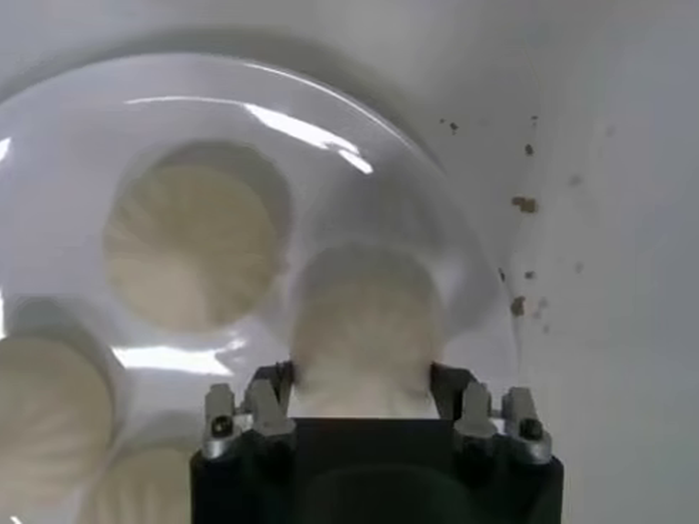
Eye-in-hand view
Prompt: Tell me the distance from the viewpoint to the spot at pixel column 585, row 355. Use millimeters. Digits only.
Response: 269

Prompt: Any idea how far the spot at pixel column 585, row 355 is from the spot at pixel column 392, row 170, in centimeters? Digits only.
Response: 15.6

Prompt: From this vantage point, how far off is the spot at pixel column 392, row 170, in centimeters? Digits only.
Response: 23.1

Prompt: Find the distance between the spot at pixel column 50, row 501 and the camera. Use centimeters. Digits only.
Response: 19.6

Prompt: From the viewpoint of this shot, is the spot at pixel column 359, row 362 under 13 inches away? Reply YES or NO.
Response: YES

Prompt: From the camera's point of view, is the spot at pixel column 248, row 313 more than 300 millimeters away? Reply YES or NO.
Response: NO

